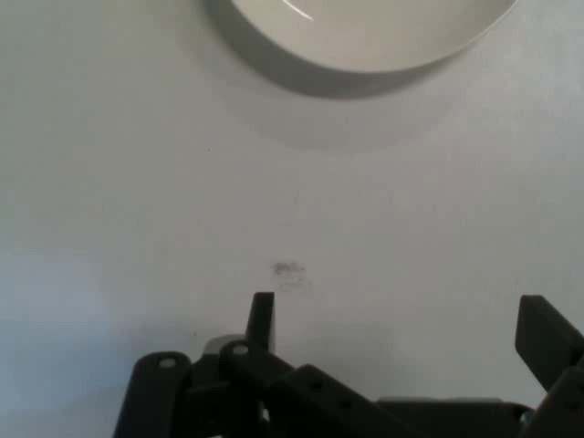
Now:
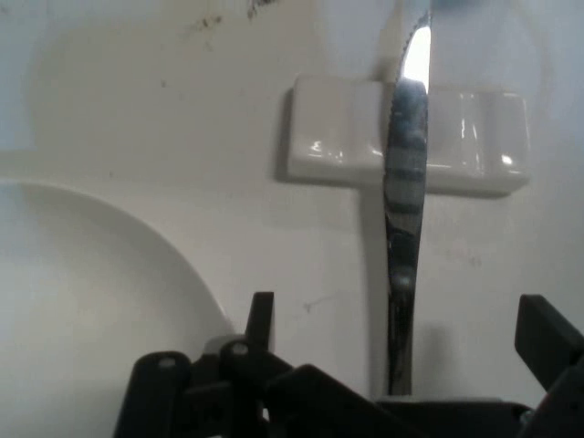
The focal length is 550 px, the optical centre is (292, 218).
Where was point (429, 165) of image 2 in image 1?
out of view
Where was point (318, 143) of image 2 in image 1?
out of view
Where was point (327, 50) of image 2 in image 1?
out of view
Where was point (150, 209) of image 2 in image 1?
out of view
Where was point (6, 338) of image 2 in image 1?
out of view
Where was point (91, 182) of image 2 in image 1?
out of view
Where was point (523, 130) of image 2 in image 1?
out of view
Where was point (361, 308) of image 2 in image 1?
out of view
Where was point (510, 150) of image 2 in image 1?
out of view
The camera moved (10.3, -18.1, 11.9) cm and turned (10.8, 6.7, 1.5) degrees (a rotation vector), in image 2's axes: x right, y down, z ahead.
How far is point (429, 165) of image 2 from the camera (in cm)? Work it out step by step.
Match in image 1: out of view, so can't triangulate
Estimated depth ≈ 23.5 cm
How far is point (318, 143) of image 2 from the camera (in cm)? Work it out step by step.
Match in image 1: out of view, so can't triangulate
Estimated depth ≈ 23.5 cm
